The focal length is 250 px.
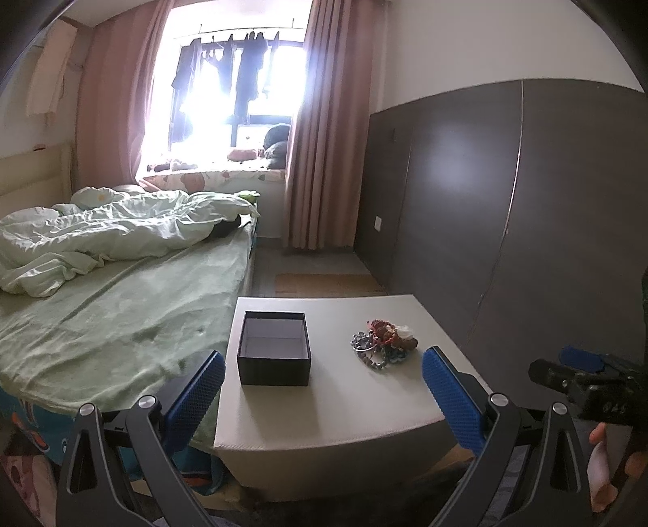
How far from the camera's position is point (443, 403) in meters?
0.087

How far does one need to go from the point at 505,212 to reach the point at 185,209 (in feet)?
4.156

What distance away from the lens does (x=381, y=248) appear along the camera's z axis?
1.617 metres

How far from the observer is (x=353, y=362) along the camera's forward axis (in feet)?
1.353

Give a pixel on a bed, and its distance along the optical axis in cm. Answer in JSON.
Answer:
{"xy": [114, 309], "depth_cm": 42.7}

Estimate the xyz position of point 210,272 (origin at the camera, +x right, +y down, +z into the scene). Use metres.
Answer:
(-0.322, -0.016, 0.653)

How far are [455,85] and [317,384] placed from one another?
1.264m

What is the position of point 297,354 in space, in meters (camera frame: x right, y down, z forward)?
(-0.039, 0.114, 0.355)

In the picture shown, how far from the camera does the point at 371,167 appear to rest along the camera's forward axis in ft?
5.635

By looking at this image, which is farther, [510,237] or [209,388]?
[510,237]

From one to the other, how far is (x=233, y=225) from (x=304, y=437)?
2.941 ft

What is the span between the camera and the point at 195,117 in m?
1.794

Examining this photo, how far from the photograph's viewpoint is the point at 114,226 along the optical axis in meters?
0.654

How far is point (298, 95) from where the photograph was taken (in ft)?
4.673

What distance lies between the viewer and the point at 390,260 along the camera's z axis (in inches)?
59.34

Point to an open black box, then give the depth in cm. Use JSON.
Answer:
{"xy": [273, 348], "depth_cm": 36.5}

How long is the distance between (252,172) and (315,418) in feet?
6.078

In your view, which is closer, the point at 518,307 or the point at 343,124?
the point at 518,307

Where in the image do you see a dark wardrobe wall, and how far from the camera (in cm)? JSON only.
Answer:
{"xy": [505, 211], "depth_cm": 64.3}

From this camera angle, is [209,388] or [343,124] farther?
[343,124]

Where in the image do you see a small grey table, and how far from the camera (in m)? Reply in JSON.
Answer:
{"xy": [332, 409], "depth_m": 0.319}
